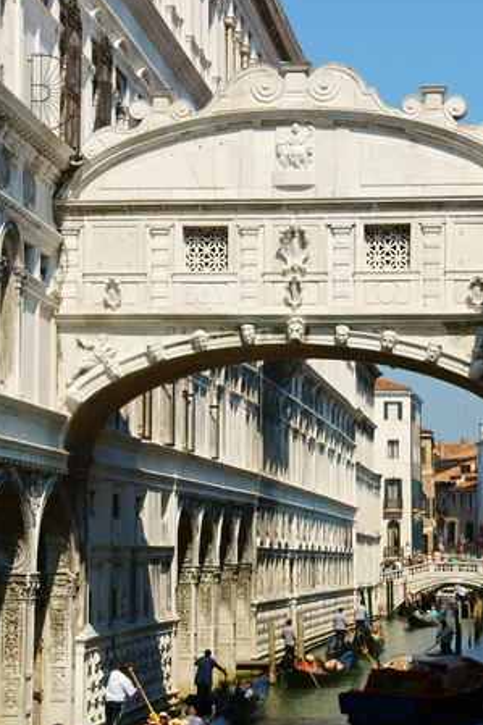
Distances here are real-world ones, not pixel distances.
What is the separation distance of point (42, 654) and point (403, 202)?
23.9 feet

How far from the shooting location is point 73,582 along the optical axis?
73.2 feet

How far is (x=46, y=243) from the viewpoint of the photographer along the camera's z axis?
21190mm

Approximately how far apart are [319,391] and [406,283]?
30.3 metres

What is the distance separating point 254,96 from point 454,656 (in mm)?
13119

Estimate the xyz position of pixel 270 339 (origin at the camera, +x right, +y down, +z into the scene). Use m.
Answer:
(0.36, -0.28, 21.23)

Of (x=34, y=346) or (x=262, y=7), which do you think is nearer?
(x=34, y=346)

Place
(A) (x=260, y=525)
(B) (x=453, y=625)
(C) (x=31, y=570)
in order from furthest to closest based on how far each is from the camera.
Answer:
1. (B) (x=453, y=625)
2. (A) (x=260, y=525)
3. (C) (x=31, y=570)

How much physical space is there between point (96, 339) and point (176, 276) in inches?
50.2

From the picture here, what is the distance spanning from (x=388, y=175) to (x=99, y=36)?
5.55 metres

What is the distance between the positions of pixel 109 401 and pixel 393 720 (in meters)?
8.20

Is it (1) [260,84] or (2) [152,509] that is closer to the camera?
(1) [260,84]

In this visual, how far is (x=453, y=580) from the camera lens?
7505 cm

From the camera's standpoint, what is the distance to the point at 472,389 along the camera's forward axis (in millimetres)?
21891

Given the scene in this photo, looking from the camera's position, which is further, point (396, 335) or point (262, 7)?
point (262, 7)

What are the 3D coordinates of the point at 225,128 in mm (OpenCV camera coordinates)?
(-201, -2911, 21524)

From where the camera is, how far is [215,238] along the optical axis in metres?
21.5

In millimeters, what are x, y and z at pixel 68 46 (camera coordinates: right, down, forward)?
(-2271, -4160, 22772)

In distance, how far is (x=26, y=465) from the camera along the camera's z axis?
20.2m

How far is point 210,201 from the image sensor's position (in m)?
21.3

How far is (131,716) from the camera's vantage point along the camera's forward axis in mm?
25872

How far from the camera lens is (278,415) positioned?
42.3 metres

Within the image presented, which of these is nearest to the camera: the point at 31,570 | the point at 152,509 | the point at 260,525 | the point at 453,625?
the point at 31,570
